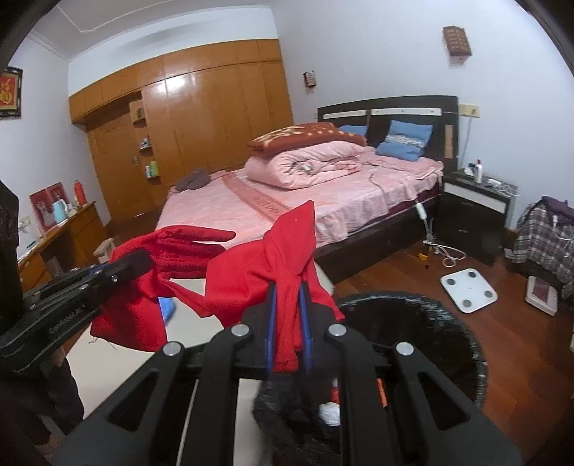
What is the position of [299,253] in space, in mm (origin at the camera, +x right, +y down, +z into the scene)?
(7, 11, 131)

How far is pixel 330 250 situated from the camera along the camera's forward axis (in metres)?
1.04

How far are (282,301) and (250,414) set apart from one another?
0.26 meters

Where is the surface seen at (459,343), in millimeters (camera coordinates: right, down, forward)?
(280, 178, 244)

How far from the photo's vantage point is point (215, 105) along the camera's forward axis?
108.46 inches

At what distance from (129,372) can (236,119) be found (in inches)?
134.74

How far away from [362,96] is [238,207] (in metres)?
1.81

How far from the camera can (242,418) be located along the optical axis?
22.5cm

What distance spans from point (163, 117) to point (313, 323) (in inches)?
137.80

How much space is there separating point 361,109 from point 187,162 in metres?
2.49

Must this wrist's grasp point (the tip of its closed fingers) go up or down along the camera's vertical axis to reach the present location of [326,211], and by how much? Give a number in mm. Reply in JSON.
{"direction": "up", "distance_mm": 145}

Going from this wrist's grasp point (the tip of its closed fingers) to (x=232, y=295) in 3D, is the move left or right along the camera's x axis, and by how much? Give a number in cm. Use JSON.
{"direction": "left", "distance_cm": 3.4}

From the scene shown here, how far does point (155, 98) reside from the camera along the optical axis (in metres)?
2.31

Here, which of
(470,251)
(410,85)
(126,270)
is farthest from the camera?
(410,85)

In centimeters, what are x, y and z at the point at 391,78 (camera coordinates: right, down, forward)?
(93.3, -140.8, 144.3)

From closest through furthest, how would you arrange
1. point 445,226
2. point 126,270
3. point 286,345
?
point 286,345 < point 126,270 < point 445,226

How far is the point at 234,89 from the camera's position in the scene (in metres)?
2.76

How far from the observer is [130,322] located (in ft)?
0.43

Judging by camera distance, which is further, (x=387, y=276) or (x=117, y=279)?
(x=387, y=276)

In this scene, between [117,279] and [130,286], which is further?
[130,286]

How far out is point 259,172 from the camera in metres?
1.38

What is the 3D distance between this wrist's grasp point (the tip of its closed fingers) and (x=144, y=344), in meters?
0.13

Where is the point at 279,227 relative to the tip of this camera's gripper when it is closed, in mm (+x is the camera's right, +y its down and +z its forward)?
(-7, -41, 20)

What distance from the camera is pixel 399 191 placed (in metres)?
1.15

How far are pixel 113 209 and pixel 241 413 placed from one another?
4.22m

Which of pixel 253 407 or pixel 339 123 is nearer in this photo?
pixel 253 407

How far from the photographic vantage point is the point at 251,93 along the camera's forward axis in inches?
113.93
